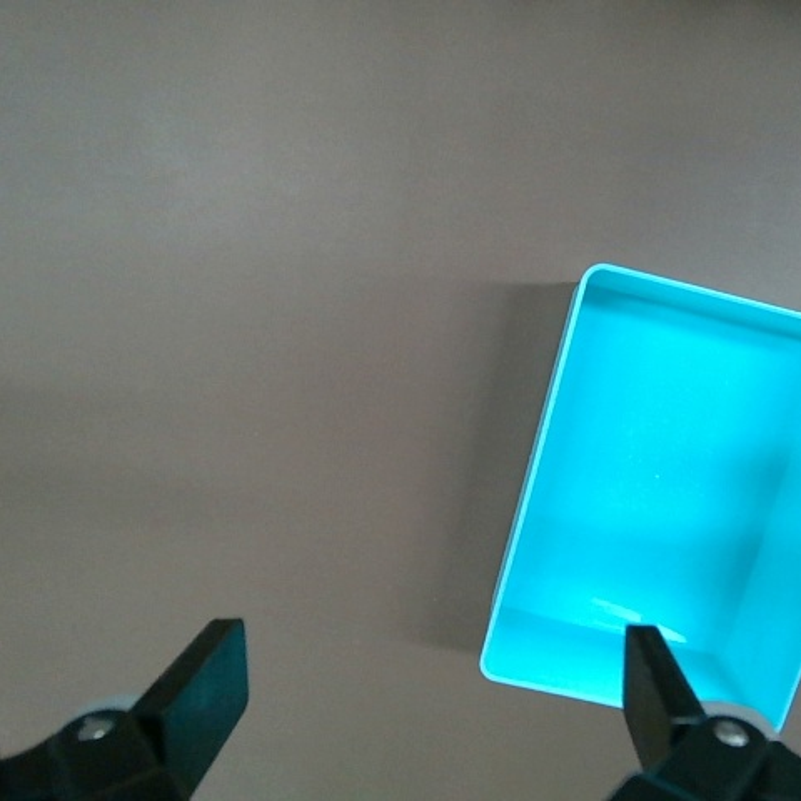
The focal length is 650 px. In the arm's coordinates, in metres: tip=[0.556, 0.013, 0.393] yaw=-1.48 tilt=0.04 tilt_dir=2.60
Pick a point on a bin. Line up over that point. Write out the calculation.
Bin: at (695, 483)
Where the gripper would land: (475, 405)
Offset right in the image ≈ 0.191 m
Offset up in the image ≈ -0.072 m
Image right, in the arm's axes = (cos(yaw), sin(yaw)) = (cos(-1.48), sin(-1.48)) = (0.091, -0.996)
Image up, in the arm's axes = (-sin(yaw), cos(yaw)) = (0.996, 0.091)
Move = offset right × image right + offset up × image up = 0.191 × (0.091, -0.996) + (-0.072) × (0.996, 0.091) = (-0.054, -0.197) m
New position = tip + move = (0.556, 0.013) + (-0.054, -0.197) = (0.502, -0.184) m
Distance to move = √((-0.054)² + (-0.197)²) = 0.204 m
Lined up before the move (within 0.02 m)? 0.204 ≥ 0.02, so no
